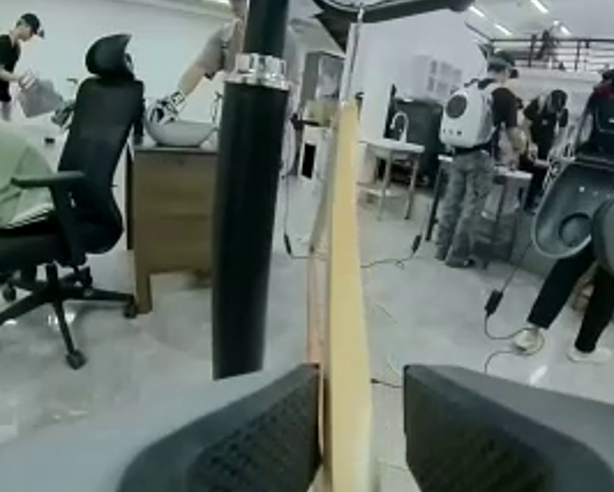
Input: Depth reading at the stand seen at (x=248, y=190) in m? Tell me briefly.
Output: Estimated at 0.26 m.
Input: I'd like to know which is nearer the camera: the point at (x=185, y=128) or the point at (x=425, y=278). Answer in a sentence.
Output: The point at (x=185, y=128) is in front.
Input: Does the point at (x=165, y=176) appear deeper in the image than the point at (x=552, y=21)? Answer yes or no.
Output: no
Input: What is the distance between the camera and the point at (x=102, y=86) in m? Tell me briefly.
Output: Estimated at 1.32 m.
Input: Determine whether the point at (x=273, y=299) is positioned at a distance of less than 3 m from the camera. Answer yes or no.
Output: yes
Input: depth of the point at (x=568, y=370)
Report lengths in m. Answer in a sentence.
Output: I'd say 1.41 m.
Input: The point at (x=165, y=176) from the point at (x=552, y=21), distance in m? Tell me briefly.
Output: Roughly 4.60 m in a straight line.
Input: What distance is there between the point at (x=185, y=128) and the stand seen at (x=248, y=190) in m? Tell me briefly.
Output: Just about 1.32 m.
